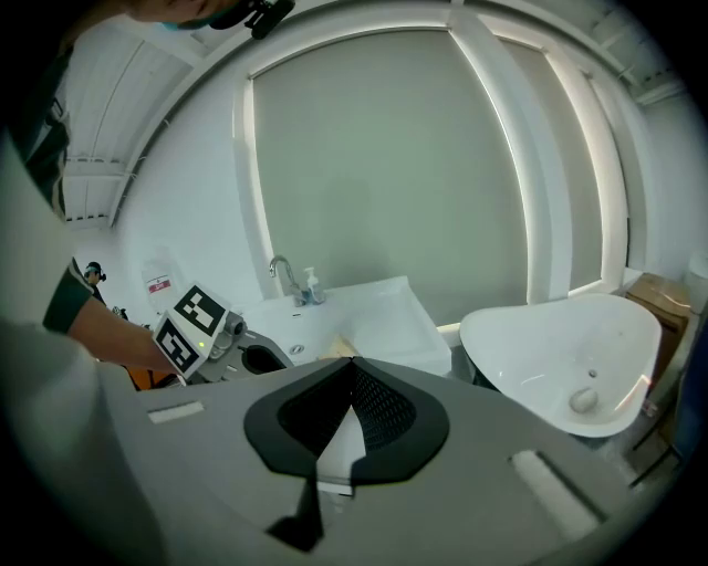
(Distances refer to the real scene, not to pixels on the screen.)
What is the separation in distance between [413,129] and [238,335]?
3.629 feet

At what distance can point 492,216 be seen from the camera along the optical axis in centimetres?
73.0

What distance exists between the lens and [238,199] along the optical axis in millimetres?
760

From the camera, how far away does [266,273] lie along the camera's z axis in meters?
0.92

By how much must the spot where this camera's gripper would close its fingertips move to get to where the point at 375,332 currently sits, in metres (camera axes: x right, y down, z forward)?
(0.065, 0.097, 0.351)

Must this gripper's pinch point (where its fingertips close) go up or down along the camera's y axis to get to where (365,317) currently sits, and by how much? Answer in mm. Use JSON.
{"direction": "down", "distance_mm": 85}

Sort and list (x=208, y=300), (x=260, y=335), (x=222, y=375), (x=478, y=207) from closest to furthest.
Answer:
(x=222, y=375), (x=208, y=300), (x=260, y=335), (x=478, y=207)

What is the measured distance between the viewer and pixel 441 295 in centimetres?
88.3

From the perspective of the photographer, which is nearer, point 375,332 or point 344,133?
point 375,332

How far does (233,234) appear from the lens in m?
0.81

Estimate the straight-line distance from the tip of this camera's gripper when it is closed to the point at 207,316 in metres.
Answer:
0.17

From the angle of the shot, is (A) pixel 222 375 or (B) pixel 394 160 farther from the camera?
(B) pixel 394 160

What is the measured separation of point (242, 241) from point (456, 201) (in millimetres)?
1164

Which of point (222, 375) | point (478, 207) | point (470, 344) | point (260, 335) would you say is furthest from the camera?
point (478, 207)

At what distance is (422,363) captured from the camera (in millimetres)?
285

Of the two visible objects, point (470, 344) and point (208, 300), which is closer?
point (208, 300)

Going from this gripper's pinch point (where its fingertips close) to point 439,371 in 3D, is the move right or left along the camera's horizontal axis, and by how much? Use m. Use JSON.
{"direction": "right", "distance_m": 0.173}

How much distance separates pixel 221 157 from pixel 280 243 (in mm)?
670

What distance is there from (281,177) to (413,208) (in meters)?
0.78

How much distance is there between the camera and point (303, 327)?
709 mm

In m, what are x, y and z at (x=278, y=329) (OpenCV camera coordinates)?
(-0.361, 0.241, 0.732)

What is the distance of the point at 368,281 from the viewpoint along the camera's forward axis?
931mm

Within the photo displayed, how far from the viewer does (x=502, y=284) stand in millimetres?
803

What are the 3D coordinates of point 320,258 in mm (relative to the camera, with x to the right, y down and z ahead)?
(-198, -120, 946)

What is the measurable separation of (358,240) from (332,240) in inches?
5.82

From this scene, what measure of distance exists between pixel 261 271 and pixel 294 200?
45.0 centimetres

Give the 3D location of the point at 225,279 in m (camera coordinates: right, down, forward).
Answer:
(-0.816, 0.001, 0.903)
